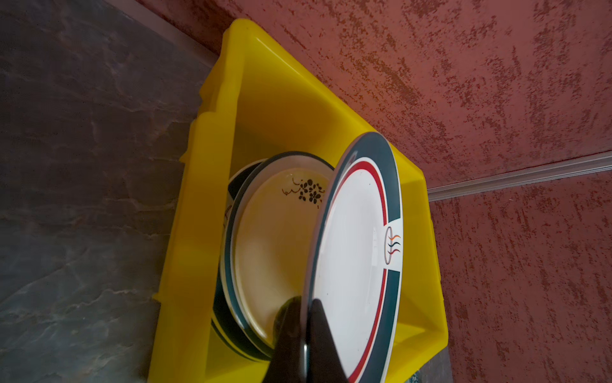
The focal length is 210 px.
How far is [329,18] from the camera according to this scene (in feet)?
0.717

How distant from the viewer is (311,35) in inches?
9.31

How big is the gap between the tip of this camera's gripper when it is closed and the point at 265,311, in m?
0.088

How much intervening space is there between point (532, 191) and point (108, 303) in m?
0.874

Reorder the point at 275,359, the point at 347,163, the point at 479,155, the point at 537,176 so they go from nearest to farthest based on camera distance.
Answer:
1. the point at 275,359
2. the point at 347,163
3. the point at 479,155
4. the point at 537,176

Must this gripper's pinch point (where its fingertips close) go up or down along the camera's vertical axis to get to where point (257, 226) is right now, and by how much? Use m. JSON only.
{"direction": "up", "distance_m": 0.023}

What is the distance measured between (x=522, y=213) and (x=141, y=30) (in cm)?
86.5

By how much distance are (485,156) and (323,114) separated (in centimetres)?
49.4

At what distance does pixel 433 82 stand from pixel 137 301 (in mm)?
388

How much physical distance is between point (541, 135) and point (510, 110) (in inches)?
5.62

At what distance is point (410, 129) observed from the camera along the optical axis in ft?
1.301

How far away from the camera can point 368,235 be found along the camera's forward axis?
0.632ft

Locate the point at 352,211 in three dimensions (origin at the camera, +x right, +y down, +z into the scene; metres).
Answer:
(0.036, 0.015, 0.160)

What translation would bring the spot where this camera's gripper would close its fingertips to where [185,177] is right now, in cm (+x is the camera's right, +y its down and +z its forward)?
(-5.6, -5.6, 0.9)

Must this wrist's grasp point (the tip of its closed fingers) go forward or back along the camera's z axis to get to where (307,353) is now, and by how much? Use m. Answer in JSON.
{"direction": "back", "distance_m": 0.024}

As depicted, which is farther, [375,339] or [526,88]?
[526,88]

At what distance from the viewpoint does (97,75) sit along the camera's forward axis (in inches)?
6.41

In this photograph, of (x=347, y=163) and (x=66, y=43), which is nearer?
(x=347, y=163)

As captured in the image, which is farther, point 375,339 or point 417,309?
point 417,309

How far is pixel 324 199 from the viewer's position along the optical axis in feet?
0.318

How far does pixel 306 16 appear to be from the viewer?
218mm

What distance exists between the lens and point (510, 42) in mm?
237

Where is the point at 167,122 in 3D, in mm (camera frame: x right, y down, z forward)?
(-121, -57, 192)

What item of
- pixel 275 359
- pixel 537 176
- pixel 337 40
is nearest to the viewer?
pixel 275 359

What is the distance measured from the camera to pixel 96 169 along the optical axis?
152mm

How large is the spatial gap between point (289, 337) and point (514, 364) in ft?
2.644

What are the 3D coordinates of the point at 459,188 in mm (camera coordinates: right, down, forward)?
(494, -5, 683)
